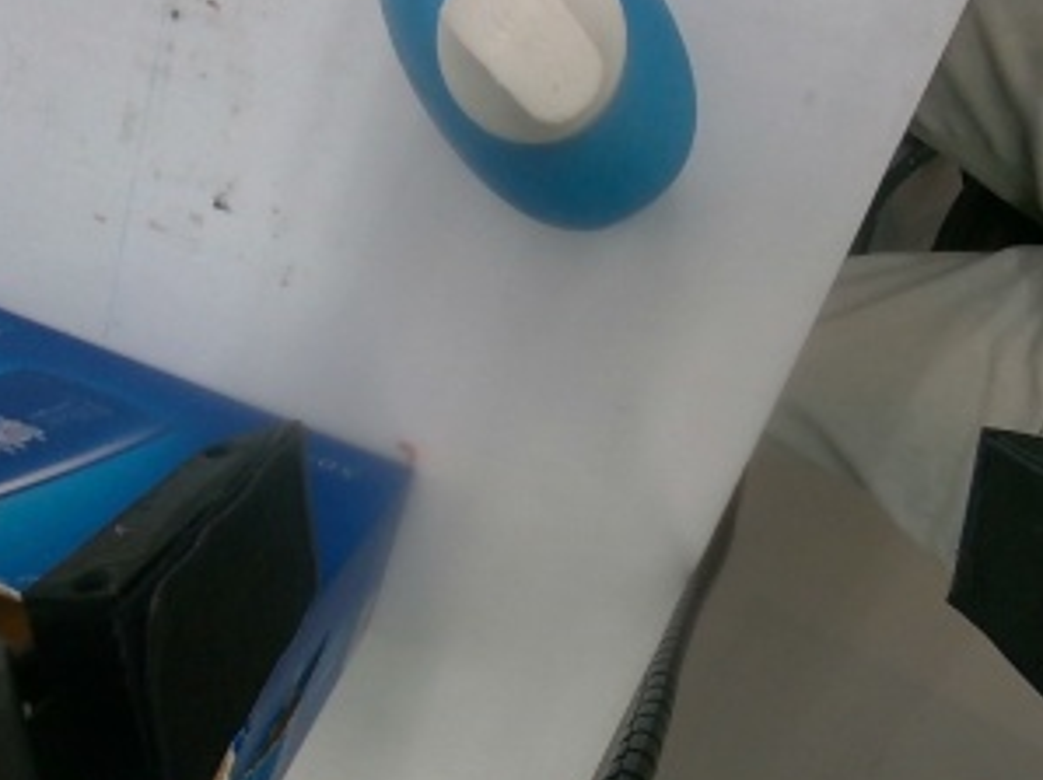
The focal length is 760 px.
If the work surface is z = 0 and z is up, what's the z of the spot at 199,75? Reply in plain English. It's 0.000m up.
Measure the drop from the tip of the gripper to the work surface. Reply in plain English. The tips are 0.222m up.
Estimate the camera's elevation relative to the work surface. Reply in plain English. It's 0.329m up.
